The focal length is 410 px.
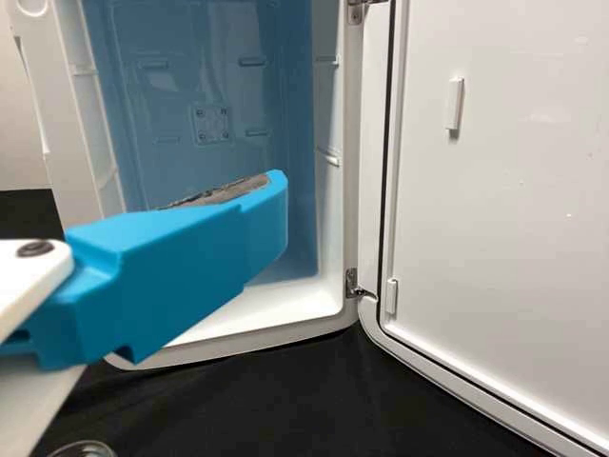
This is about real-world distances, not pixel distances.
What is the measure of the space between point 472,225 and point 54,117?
31.4 centimetres

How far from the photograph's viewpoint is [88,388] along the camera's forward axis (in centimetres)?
39.2

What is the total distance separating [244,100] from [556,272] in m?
0.406

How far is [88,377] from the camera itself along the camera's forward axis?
1.334 ft

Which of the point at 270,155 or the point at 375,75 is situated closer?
the point at 375,75

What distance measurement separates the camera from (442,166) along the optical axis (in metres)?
0.307

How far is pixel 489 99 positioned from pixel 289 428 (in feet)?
0.939

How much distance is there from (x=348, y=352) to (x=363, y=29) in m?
0.294

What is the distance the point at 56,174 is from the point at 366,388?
1.022 ft

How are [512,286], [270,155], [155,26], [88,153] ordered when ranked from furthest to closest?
1. [270,155]
2. [155,26]
3. [88,153]
4. [512,286]

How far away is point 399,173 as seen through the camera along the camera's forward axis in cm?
34.0

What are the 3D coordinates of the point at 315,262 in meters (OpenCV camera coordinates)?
(0.018, 0.040, 0.499)

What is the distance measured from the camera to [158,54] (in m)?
0.496

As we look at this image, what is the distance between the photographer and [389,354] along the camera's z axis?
0.410 m

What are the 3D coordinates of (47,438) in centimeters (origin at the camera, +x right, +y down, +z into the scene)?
(-20.8, 17.2, 34.3)

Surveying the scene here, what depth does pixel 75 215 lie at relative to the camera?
33.6 cm

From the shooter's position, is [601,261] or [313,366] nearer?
[601,261]

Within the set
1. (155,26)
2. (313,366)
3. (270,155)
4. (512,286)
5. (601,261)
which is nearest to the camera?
(601,261)

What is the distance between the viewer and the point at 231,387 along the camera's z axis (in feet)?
1.256

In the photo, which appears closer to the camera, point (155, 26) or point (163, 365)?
point (163, 365)

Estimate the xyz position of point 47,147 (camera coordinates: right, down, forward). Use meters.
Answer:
(-0.189, -0.061, 0.311)

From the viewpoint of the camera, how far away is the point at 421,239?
0.341m

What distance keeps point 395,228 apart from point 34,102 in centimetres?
29.3
